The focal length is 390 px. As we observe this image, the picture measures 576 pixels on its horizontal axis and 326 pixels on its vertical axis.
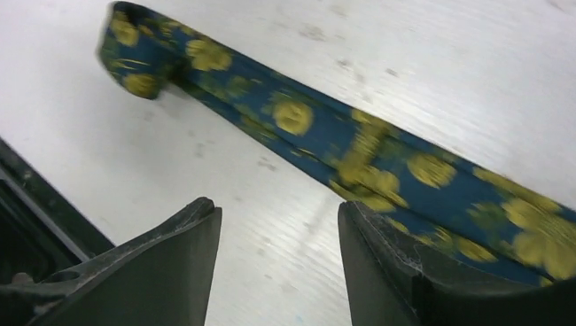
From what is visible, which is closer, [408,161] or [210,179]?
[408,161]

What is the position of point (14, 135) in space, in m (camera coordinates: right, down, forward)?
(-0.283, -0.028, 0.392)

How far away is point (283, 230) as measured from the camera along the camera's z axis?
0.266 m

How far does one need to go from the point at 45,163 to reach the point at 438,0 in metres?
0.370

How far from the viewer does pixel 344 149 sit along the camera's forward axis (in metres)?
0.239

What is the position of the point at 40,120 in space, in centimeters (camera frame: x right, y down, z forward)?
(-24.8, -4.3, 38.0)

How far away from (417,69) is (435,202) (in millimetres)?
86

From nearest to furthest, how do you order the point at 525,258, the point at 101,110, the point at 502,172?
the point at 525,258, the point at 502,172, the point at 101,110

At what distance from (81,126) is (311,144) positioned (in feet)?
0.772

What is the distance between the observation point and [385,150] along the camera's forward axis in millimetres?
231

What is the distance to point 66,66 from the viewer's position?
373 millimetres

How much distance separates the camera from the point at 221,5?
1.014 ft

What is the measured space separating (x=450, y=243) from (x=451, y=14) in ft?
0.462

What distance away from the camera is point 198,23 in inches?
12.44

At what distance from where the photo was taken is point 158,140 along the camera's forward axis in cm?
31.8

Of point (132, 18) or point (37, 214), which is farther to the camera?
point (37, 214)

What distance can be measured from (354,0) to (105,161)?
0.810 feet

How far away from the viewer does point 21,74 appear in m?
0.399

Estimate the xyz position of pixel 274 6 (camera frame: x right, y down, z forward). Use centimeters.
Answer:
(-1.0, -11.9, 29.0)

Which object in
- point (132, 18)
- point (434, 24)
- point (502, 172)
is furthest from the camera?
point (132, 18)

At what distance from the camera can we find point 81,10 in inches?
14.71

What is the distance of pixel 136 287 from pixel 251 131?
212 mm

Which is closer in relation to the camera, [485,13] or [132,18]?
[485,13]
